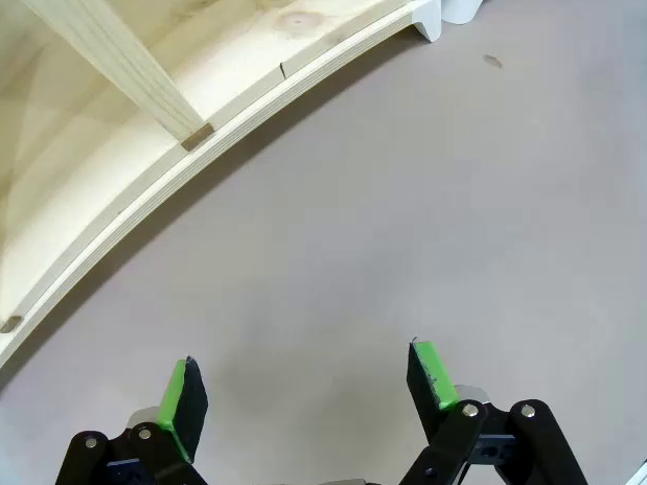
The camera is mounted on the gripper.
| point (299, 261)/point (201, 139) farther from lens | point (299, 261) |
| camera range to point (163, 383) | 24.6cm |
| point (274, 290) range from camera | 24.8cm |
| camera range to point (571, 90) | 24.8cm |
